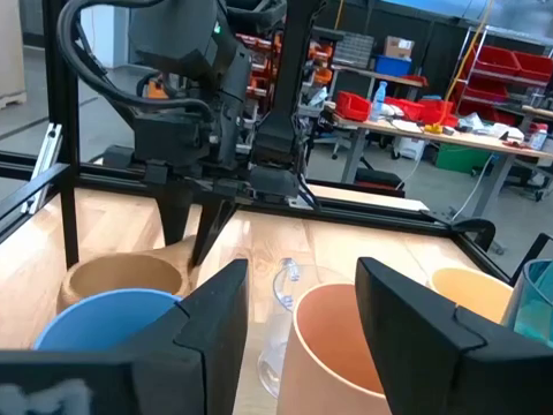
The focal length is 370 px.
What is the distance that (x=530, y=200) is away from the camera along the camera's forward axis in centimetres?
394.1

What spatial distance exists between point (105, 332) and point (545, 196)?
489.5cm

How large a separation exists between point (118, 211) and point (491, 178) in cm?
297.4

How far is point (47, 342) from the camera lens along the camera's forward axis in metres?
0.168

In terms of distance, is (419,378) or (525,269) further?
(525,269)

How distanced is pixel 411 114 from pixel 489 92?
1.945 m

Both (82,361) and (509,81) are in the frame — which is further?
(509,81)

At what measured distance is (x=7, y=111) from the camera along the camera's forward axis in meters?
3.514

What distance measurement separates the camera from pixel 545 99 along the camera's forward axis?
3.613m

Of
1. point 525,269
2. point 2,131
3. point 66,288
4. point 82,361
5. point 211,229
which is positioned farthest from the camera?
point 2,131

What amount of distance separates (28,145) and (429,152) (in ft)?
13.015

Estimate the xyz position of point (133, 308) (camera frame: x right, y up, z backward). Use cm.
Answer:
(-8.1, -5.7, -20.8)

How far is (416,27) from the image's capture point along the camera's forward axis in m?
3.885

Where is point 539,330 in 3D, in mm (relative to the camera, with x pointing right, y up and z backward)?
(129, -60, -185)

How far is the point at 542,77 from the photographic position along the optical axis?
3701mm

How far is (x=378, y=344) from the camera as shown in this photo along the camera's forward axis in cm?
9.0

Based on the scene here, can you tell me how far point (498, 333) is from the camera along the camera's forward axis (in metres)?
0.064

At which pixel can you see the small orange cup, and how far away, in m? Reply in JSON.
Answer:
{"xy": [339, 334], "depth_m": 0.220}
